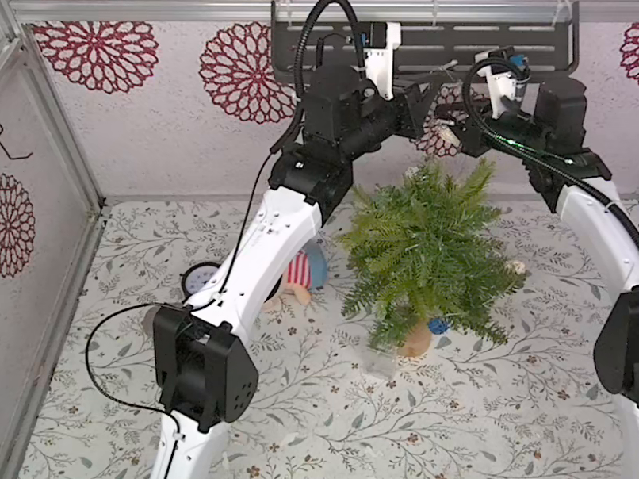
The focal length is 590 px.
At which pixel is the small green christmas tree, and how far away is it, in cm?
(424, 250), 76.4 cm
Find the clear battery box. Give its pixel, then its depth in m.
(371, 362), 0.962 m
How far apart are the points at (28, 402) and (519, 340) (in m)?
0.845
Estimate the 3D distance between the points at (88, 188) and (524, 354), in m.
0.920
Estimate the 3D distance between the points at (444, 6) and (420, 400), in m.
0.631
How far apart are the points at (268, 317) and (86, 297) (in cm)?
34.5
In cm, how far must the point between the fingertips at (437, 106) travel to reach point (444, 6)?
16.8
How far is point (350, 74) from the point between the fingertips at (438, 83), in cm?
18.7
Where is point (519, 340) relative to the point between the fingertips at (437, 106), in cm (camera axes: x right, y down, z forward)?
16.2, 37.7, 12.1
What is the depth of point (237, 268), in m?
0.612
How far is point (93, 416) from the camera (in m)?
0.932
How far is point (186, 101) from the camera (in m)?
1.099
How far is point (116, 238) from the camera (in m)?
1.180
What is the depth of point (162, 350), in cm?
59.8
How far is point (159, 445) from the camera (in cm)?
63.6
